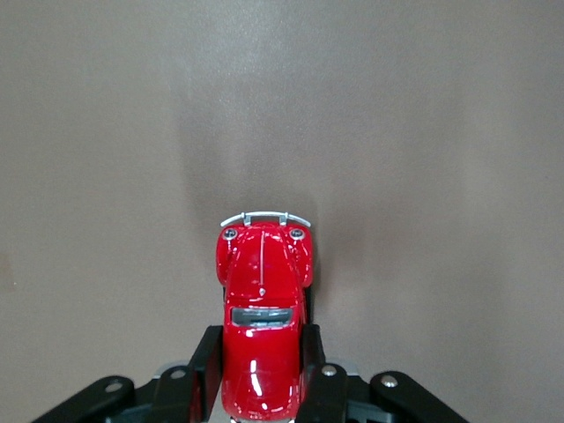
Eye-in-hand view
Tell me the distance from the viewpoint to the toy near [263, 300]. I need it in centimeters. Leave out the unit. 14.5
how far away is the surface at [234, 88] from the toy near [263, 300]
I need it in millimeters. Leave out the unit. 99
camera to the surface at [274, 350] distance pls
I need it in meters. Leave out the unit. 0.141
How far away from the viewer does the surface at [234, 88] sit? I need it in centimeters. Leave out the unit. 16.2
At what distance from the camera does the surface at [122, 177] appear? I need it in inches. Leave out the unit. 6.8
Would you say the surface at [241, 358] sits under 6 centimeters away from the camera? No
